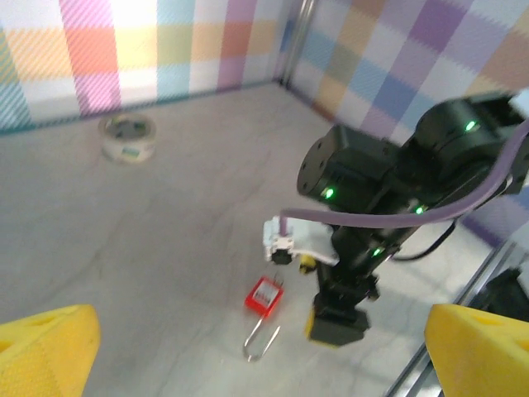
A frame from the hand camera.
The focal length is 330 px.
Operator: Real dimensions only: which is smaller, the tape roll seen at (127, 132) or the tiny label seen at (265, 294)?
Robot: the tiny label
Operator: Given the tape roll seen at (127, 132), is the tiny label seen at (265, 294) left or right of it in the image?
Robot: right
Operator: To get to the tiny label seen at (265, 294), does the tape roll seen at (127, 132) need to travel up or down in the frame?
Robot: down
